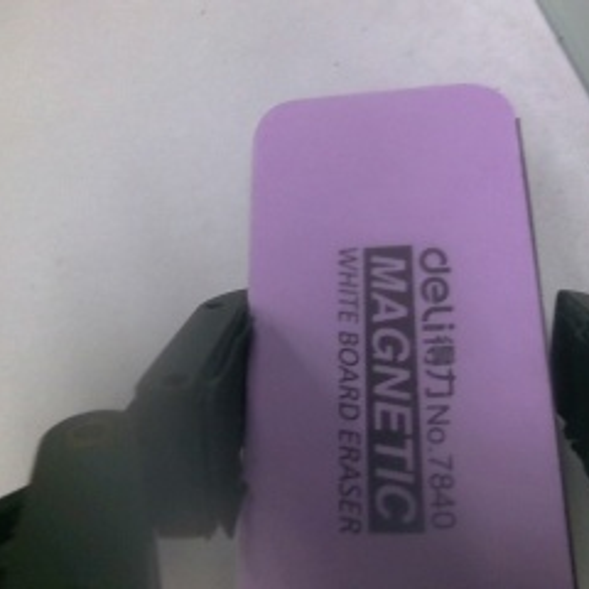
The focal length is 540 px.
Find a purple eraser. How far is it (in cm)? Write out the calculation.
Location: (403, 472)
Edges: (256, 337), (543, 337)
Apparent size = 543 - 256 = 287 px
Actual size ~ 4.1 cm
Depth = focal length * actual size / apparent size = 540 * 4.1 / 287 = 7.7 cm
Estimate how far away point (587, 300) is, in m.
0.09
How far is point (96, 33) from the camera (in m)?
0.15
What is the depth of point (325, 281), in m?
0.08
